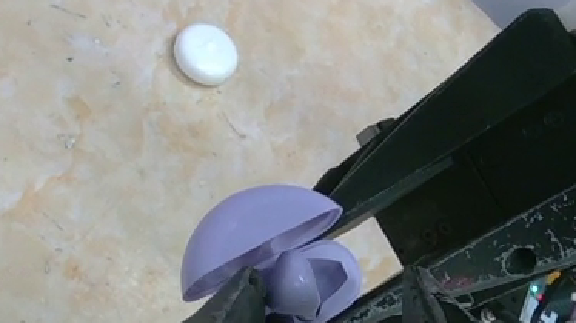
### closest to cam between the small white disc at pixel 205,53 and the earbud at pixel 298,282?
earbud

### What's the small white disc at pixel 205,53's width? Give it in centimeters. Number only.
4.9

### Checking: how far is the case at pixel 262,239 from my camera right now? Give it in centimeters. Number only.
14.3

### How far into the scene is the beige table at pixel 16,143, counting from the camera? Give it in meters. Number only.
0.379

